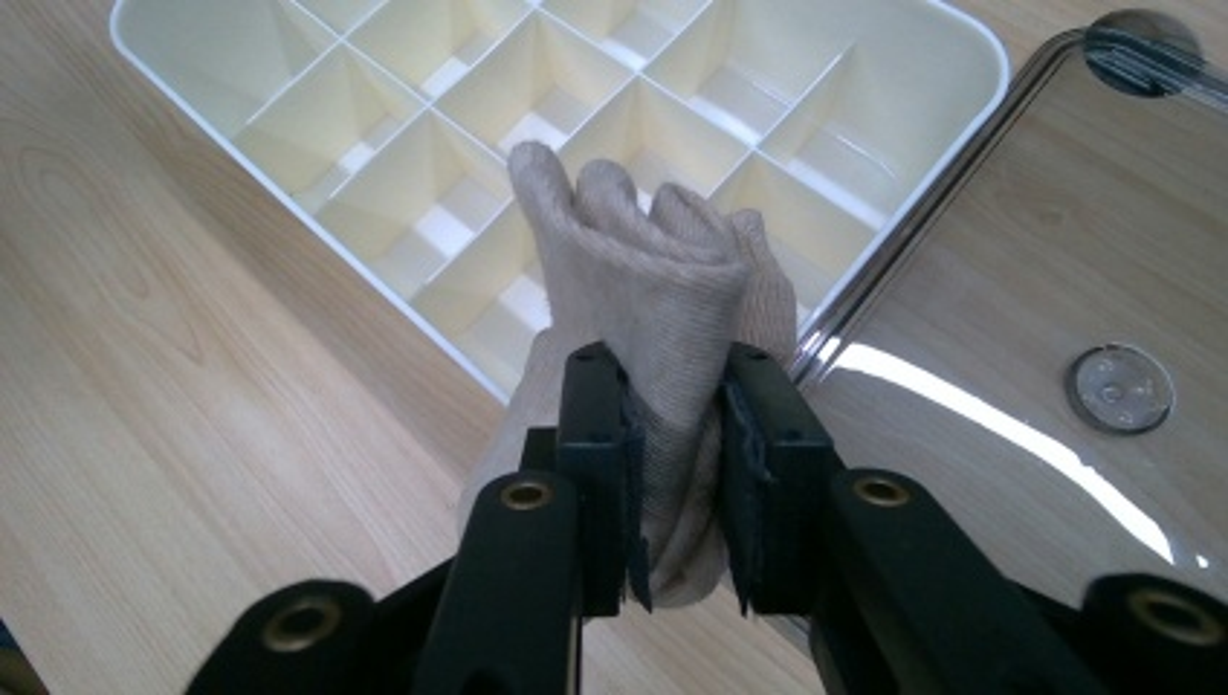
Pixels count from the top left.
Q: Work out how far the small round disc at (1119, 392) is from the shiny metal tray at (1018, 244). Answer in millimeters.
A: About 69 mm.
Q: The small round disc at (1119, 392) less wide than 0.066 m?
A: Yes.
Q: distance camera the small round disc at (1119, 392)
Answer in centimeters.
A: About 24.1 cm.
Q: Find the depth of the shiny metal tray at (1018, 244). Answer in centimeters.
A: About 26.4 cm.
